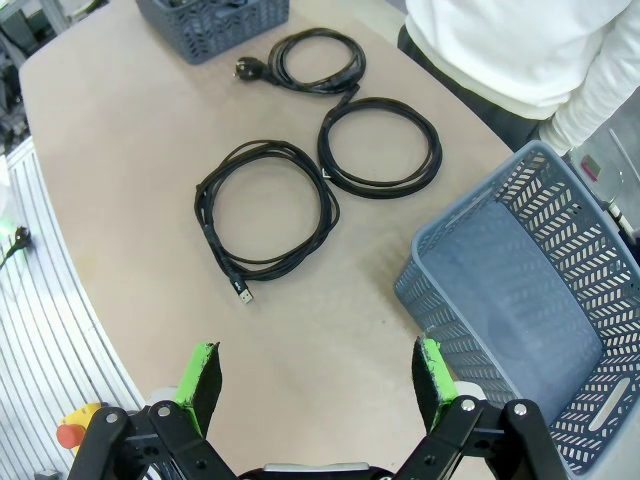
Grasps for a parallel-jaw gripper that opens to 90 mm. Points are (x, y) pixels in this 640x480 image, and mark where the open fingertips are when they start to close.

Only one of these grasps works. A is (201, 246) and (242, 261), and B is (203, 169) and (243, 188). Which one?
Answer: B

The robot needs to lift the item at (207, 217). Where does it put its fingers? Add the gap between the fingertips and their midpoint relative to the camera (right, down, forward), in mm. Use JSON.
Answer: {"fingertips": [[202, 251], [227, 234]], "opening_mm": 36, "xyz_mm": [-125, -6, 414]}

